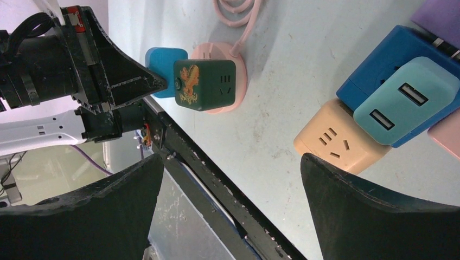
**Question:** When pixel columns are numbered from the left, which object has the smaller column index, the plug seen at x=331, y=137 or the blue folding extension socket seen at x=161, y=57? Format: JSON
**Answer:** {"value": "the blue folding extension socket"}

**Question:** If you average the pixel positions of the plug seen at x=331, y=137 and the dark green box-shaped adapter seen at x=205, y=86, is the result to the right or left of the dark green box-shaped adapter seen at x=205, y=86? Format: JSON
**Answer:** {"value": "right"}

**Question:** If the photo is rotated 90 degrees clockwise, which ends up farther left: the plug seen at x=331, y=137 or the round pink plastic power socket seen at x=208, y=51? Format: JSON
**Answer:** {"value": "the plug"}

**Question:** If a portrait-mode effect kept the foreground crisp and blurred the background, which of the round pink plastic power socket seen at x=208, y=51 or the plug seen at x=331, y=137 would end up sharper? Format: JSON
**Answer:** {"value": "the plug"}

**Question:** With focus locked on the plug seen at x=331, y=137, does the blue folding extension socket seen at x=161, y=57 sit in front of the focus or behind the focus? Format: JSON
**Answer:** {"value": "behind the focus"}

